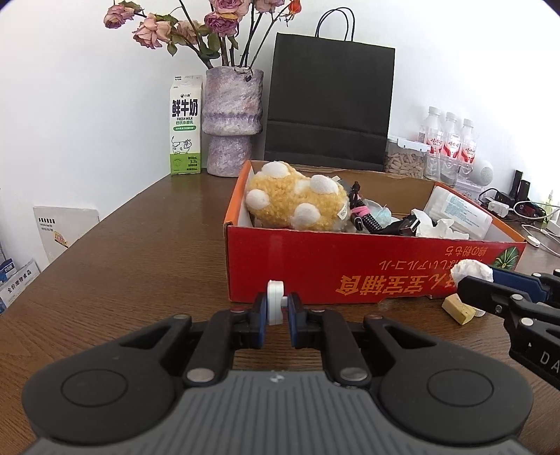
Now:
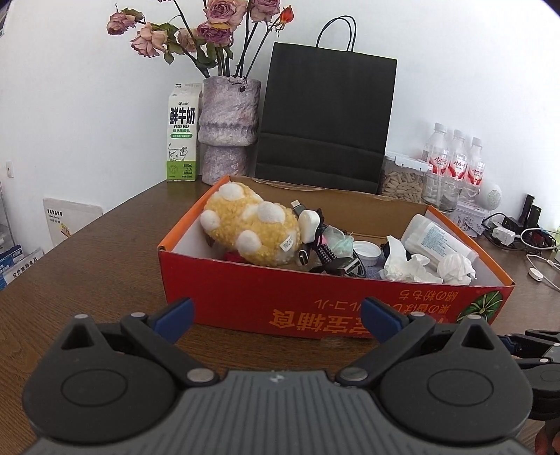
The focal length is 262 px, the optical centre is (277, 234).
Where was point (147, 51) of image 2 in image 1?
[152, 41]
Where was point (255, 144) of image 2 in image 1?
[261, 133]
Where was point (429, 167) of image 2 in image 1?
[428, 148]
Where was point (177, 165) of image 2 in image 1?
[182, 157]
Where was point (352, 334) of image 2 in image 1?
[405, 293]
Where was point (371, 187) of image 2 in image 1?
[377, 168]
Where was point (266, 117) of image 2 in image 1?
[273, 105]
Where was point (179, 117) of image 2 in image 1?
[182, 109]
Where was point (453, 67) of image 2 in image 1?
[442, 54]
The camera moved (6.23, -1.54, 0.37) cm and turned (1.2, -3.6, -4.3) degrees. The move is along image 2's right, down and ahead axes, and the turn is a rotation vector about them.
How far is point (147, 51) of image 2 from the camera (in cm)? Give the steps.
Match in image 1: (152, 41)
Lens distortion: too large to triangulate
Estimated depth ≈ 34.6 cm
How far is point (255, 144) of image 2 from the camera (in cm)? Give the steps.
Match in image 1: (261, 133)
Lens distortion: too large to triangulate
Estimated depth ≈ 54.6 cm
